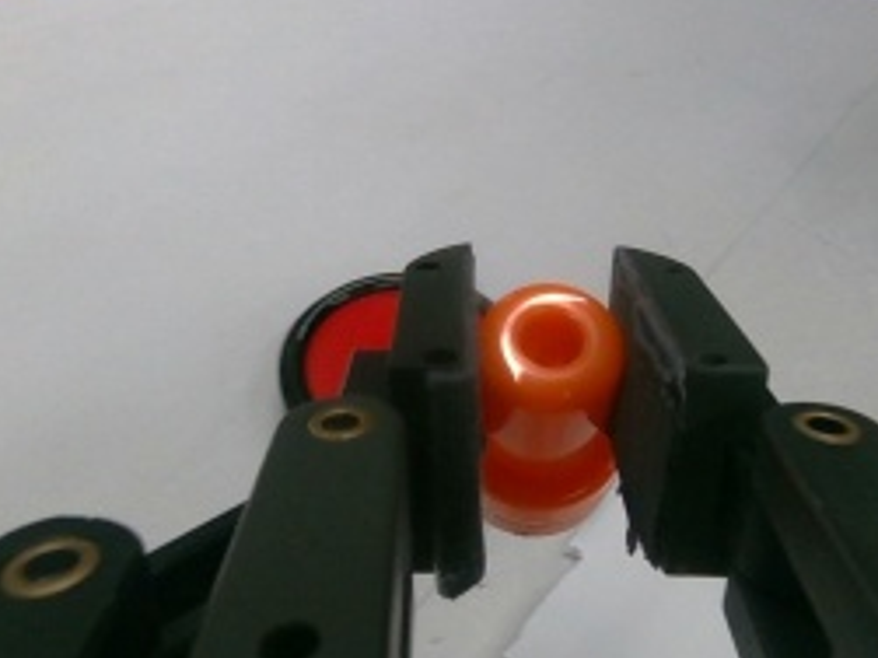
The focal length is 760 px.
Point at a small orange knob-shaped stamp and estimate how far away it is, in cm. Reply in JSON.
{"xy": [547, 330], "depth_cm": 10.4}
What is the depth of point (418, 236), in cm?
25.1
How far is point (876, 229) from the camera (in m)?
0.295
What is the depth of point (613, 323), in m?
0.105
